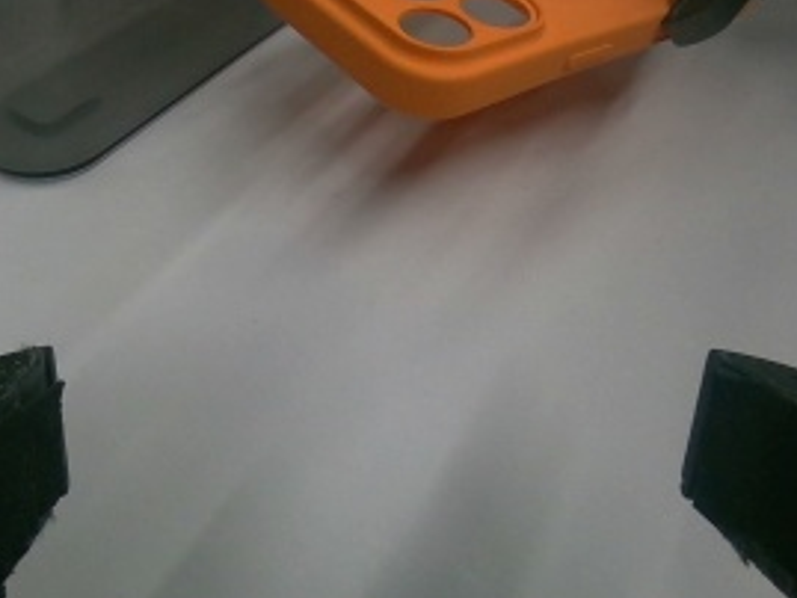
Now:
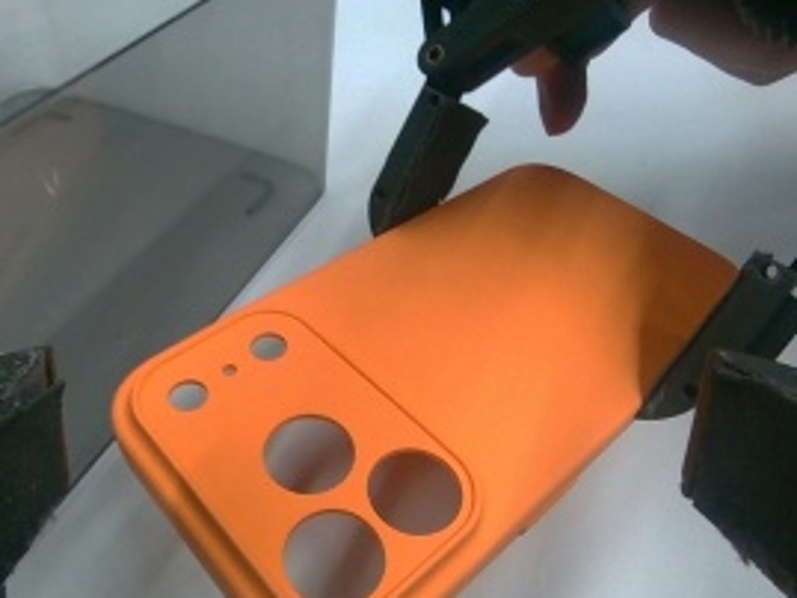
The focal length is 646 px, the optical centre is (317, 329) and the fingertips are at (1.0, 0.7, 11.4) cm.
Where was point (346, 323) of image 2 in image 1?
out of view
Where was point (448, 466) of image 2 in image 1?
[518, 1]
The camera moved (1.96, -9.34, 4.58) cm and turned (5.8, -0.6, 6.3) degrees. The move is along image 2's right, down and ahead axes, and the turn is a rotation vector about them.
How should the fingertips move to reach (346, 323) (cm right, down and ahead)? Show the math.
Same point in image 1: out of view, so can't triangulate
Estimated depth ≈ 14.6 cm
Right of the camera = (x - centre x) × depth / focal length = (346 - 317) × 14.6 / 646 = 0.7 cm
Down from the camera = (y - centre y) × depth / focal length = (323 - 329) × 14.6 / 646 = -0.1 cm
From the fingertips = (right, down, depth) - fingertips = (0.7, -0.1, 14.6) - (1.0, 0.7, 11.4) = (-0.3, -0.8, 3.2) cm
Between the fingers? no
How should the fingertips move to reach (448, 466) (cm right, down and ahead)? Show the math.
Same point in image 1: (518, 1)
Lens distortion: small
Without the rotation = (518, 1) rotated by (-5.8, 0.6, -6.3) degrees = (484, 59)
Disparity in y = 59 - 466 = -407 px
Pixels from centre = 59 - 329 = -270 px
Depth = (focal length × move down - pixels from centre × move ahead) / disparity = (646 × (-9.34) - (-270) × 4.58) / (-407) = (-6033.64 - (-1236.6)) / (-407) = -4797.04 / (-407) = 11.8 cm
Right of the camera = (x - centre x) × depth / focal length = (448 - 317) × 11.8 / 646 = 2.4 cm
Down from the camera = (y - centre y) × depth / focal length = (466 - 329) × 11.8 / 646 = 2.5 cm
From the fingertips = (right, down, depth) - fingertips = (2.4, 2.5, 11.8) - (1.0, 0.7, 11.4) = (1.4, 1.8, 0.4) cm
Between the fingers? no
